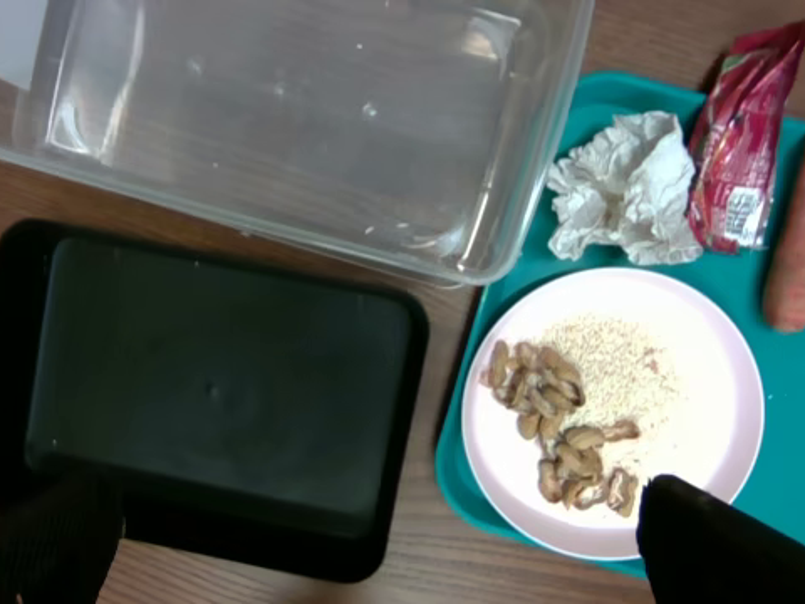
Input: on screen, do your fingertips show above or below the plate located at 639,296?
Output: Below
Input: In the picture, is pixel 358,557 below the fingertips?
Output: Yes
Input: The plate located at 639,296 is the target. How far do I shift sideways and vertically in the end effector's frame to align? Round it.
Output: Right: 16 centimetres, down: 7 centimetres
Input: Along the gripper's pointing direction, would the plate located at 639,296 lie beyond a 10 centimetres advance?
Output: Yes
